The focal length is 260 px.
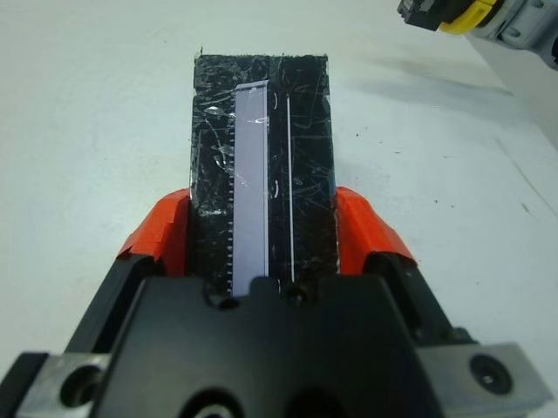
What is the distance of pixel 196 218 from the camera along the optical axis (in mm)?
113

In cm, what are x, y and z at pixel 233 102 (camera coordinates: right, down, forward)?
(-1.4, -5.6, 12.5)

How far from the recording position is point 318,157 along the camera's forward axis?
11.8cm

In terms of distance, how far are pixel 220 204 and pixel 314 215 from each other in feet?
0.134

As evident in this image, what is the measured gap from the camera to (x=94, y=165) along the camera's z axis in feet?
0.683

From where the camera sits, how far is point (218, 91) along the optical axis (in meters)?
0.127

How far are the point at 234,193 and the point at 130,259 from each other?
0.051 m

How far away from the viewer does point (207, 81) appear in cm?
12.9

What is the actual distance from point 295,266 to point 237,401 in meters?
0.068

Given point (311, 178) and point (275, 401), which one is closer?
point (275, 401)

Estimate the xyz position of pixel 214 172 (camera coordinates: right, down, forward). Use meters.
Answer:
(-0.021, -0.021, 0.118)

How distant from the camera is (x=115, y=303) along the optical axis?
66 millimetres

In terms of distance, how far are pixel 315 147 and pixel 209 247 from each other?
65 mm

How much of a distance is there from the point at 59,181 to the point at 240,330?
0.216 m

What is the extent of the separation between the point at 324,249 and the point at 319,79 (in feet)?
0.272

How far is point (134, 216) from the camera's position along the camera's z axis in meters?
0.176

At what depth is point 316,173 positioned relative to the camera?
0.116 meters

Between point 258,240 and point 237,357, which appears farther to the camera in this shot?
point 258,240

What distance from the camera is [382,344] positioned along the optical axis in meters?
0.048

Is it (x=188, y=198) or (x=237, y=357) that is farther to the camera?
(x=188, y=198)

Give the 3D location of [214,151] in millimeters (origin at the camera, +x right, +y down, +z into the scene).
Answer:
(-22, -31, 120)
